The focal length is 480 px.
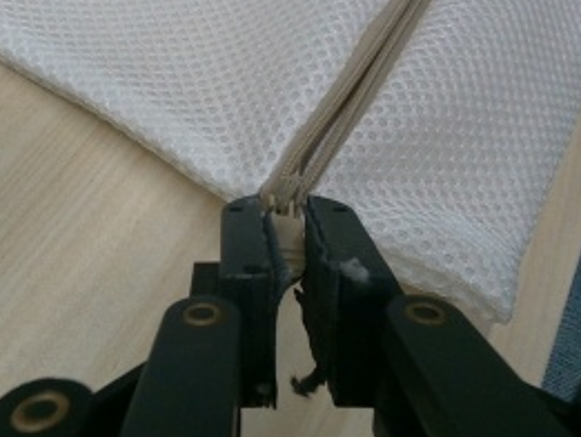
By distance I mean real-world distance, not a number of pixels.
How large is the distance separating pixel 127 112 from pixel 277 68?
0.162 feet

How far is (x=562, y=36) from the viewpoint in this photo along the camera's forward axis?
0.183 metres

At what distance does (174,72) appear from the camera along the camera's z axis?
0.154 meters

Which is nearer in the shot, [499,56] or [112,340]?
[112,340]

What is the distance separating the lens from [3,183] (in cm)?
13.5

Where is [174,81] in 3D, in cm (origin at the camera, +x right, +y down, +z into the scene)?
(-3.7, -4.4, 15.1)

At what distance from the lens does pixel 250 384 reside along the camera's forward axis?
0.080m

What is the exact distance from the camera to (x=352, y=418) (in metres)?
0.123

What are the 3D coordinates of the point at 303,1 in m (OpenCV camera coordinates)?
(0.004, -0.076, 0.167)

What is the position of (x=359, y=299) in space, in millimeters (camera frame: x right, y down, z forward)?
(11, 13, 78)

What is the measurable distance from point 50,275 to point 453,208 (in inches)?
4.47

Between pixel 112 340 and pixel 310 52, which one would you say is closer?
pixel 112 340

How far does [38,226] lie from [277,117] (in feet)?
0.249

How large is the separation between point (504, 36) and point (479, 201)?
2.64 inches

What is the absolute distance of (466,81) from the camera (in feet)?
0.507

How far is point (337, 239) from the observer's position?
89 mm

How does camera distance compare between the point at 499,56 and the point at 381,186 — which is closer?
the point at 381,186

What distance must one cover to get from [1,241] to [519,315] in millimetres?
154

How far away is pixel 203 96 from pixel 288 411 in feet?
0.310

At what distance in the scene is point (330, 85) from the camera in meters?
0.144

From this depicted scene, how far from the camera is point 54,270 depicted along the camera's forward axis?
12.9cm
